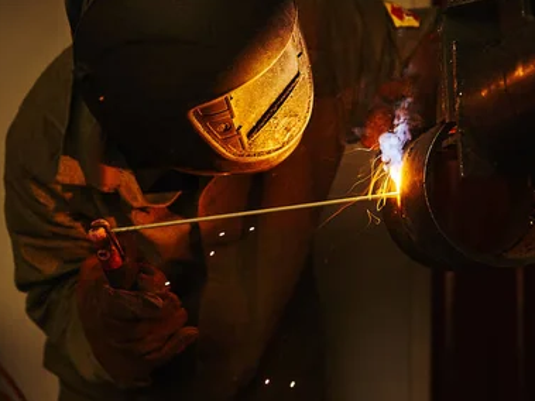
true width of the welding glove at (131, 322)	0.15 m
depth of the welding glove at (131, 322)	1.39 m
